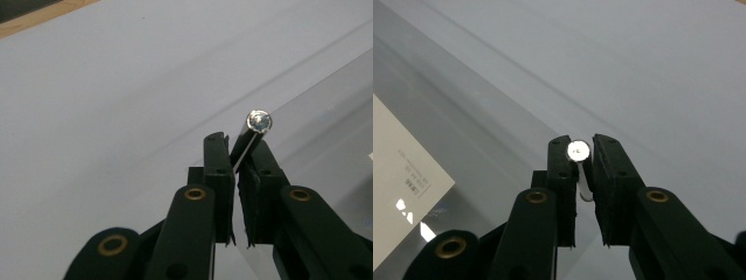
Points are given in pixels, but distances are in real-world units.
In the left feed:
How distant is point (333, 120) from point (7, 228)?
0.267 metres

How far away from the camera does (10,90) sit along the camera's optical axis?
251mm

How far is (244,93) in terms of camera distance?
22.9cm

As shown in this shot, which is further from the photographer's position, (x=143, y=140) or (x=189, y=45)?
(x=189, y=45)

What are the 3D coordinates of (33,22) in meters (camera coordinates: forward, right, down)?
(0.300, -0.173, -0.133)

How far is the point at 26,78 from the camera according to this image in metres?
0.256

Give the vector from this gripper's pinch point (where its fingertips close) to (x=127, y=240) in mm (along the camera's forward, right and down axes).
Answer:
(-52, -32, 16)

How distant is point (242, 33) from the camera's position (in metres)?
0.267

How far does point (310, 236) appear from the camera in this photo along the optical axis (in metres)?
0.054

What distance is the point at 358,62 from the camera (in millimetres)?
237

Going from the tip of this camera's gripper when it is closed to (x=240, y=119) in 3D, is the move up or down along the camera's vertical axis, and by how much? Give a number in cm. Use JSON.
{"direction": "up", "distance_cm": 2.5}

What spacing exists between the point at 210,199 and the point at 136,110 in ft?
0.565

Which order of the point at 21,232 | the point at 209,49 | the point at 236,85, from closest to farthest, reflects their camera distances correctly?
the point at 21,232, the point at 236,85, the point at 209,49

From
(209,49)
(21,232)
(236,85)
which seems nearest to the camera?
(21,232)

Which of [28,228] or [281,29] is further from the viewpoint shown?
[281,29]

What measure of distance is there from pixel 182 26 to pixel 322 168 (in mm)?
204

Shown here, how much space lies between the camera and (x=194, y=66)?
24.9 cm

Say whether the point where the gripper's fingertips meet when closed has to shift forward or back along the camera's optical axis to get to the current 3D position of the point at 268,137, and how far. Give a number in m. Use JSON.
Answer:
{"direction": "forward", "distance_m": 0.094}

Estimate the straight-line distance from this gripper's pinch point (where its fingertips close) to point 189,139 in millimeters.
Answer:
101

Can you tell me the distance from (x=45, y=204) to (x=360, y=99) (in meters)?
0.277

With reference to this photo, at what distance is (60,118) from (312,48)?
0.252m

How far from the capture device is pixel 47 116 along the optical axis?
0.766 ft

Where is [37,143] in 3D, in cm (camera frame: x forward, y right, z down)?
(22.0, -12.3, 0.3)

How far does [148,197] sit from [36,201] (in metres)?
0.084

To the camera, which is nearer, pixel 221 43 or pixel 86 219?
pixel 86 219

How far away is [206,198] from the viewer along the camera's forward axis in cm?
7.1

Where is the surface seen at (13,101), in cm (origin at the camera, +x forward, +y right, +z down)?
(24.4, -15.8, -3.6)
